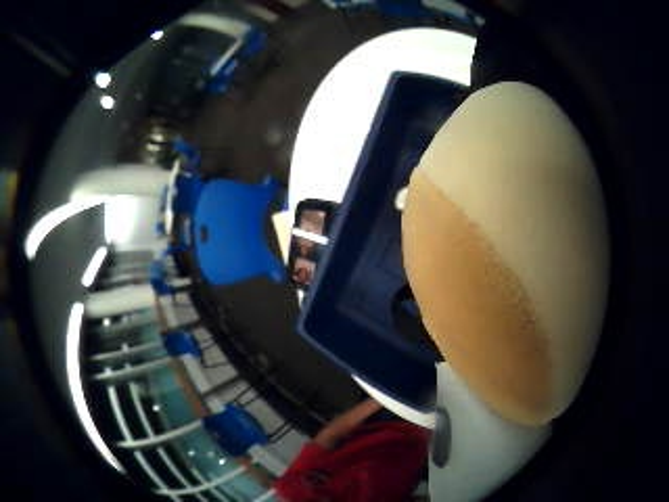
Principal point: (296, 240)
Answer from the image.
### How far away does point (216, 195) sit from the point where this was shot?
About 71.6 cm

